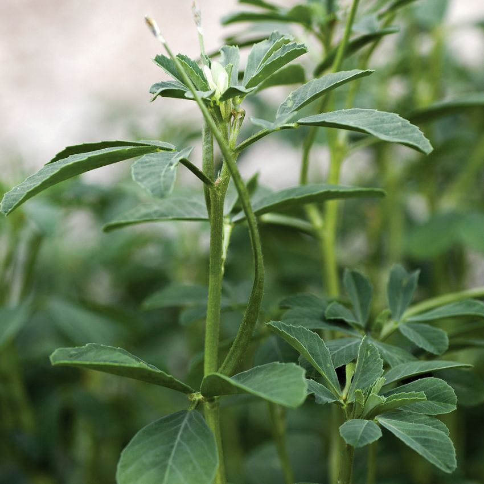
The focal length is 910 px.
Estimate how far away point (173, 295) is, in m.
0.228
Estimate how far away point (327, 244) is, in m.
0.244
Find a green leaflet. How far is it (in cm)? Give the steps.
Position in the image: (306, 197)
Edge pixels: (232, 218), (382, 190)
Apparent span = √((382 − 232)² + (218 − 190)²) = 153 px
Physical span ≈ 3.2 cm
Depth = focal length × physical span / apparent span = 910 × 3.2 / 153 = 19.0 cm
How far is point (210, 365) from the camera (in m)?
0.170
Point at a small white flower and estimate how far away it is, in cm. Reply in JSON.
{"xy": [216, 78], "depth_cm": 17.2}
